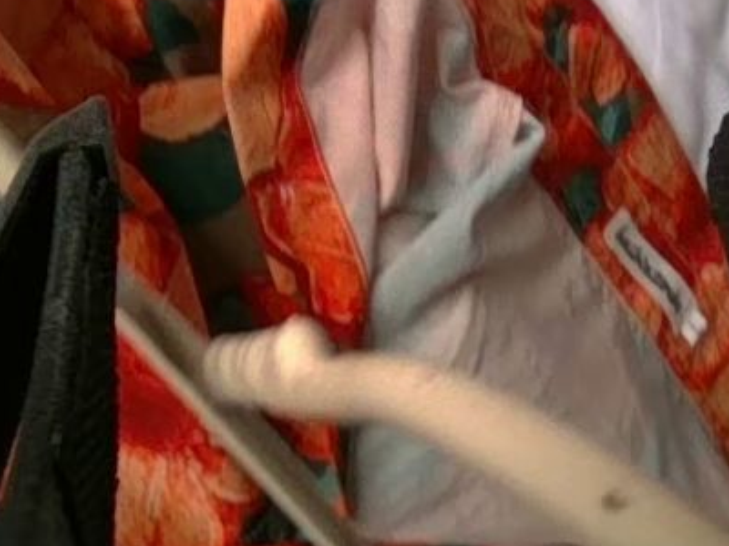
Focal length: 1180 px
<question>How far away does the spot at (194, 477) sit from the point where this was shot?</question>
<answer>Approx. 30.8 centimeters.</answer>
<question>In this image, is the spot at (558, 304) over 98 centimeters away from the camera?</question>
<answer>No.</answer>
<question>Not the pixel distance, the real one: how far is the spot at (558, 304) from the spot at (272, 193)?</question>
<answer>Approx. 11.2 centimeters.</answer>
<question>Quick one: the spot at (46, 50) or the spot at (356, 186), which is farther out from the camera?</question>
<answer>The spot at (356, 186).</answer>
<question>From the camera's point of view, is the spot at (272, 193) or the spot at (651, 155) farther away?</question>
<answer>The spot at (651, 155).</answer>
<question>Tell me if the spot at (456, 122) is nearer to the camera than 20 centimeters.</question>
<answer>No.</answer>
